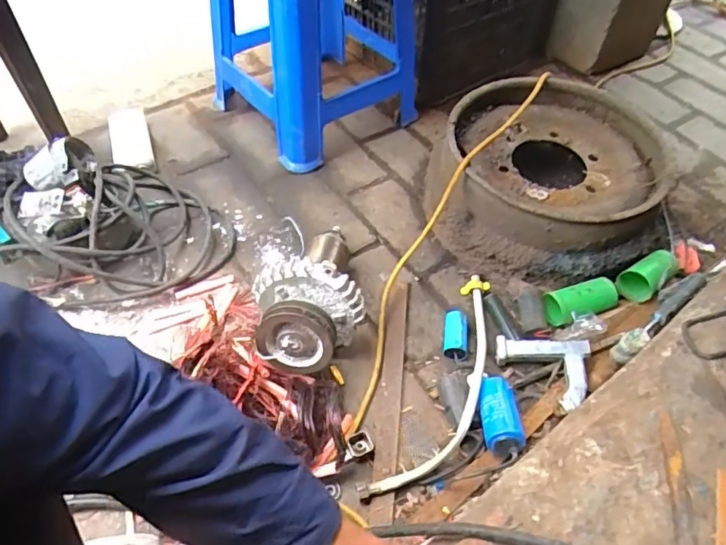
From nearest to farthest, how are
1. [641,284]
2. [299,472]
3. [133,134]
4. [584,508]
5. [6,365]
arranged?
[6,365] → [299,472] → [584,508] → [641,284] → [133,134]

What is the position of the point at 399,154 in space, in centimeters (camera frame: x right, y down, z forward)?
(8.1, -26.3, 119.1)

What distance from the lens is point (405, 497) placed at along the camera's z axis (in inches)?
27.78

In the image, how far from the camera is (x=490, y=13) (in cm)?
125.4

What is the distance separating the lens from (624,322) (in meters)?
0.880

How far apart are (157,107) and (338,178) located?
0.533 m

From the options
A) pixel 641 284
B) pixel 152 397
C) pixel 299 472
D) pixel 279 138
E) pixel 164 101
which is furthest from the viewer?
pixel 164 101

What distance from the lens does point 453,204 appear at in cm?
96.5

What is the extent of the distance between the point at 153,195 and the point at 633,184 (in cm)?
91.6

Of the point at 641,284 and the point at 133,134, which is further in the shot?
the point at 133,134

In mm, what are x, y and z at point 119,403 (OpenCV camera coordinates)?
(-134, 72, 293)

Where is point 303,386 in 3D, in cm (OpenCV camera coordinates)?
(-8.6, 16.4, 76.8)

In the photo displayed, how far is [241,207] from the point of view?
41.46 inches

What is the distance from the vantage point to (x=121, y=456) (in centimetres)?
28.9

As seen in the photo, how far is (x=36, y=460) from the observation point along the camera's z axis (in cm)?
25.0

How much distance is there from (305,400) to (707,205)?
37.40 inches

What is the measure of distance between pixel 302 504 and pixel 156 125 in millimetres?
1115

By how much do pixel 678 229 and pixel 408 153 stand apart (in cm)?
56.9

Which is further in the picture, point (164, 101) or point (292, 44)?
point (164, 101)

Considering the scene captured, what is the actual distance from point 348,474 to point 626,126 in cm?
83.5

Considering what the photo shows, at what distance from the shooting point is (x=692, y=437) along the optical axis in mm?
601

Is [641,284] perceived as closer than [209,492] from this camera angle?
No

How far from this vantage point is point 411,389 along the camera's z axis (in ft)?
2.690
